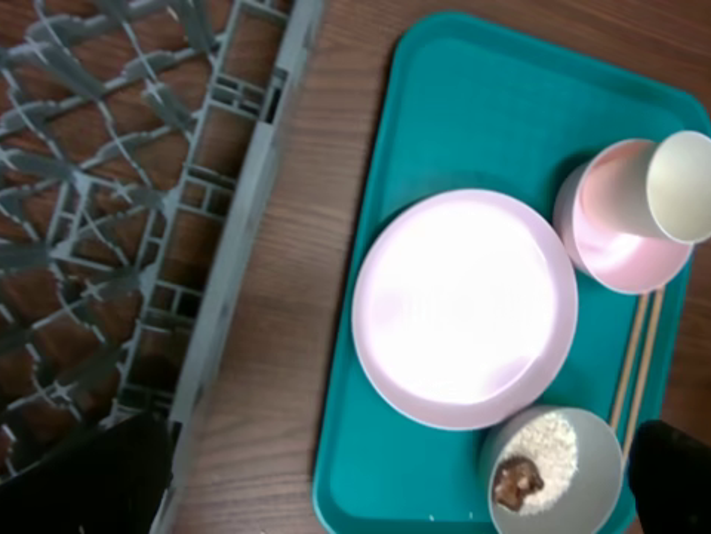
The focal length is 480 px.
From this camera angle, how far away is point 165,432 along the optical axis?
0.10 metres

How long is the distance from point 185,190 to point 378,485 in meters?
0.27

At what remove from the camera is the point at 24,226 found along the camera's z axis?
0.32 meters

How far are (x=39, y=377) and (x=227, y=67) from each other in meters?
0.24

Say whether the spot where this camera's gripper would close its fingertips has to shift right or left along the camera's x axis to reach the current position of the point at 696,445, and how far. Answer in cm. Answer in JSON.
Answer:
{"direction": "right", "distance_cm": 4.8}

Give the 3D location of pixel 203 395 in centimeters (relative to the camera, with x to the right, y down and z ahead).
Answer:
(-8.6, 7.4, 28.6)

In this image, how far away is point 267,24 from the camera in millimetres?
336

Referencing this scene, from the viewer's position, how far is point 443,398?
38.0 centimetres

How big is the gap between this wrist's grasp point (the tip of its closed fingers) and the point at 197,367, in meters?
0.18

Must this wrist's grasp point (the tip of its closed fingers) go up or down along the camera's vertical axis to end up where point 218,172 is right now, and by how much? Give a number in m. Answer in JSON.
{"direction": "up", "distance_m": 0.097}

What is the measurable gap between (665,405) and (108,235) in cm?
49.2

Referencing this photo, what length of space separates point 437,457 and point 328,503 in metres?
0.09

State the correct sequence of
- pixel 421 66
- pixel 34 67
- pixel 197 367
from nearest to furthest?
pixel 197 367, pixel 34 67, pixel 421 66

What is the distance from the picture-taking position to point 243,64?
336mm

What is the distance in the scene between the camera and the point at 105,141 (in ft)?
1.06

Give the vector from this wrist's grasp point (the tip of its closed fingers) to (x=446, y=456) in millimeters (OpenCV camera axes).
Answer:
(67, 122, 297)

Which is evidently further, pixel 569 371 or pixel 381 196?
pixel 569 371

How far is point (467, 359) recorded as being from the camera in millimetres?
382

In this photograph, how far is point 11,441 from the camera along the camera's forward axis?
0.33m

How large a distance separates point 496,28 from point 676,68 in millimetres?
188

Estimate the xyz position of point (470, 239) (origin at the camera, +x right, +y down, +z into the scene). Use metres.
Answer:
(0.090, -0.021, 0.369)

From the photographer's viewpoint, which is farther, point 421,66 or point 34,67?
point 421,66

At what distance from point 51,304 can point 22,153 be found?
9.5 centimetres

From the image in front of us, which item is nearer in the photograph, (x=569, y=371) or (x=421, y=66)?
(x=421, y=66)

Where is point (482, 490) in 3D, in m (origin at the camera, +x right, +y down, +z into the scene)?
(0.108, 0.189, 0.398)

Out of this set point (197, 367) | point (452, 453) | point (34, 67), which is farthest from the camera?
point (452, 453)

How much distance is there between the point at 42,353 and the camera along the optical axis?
327mm
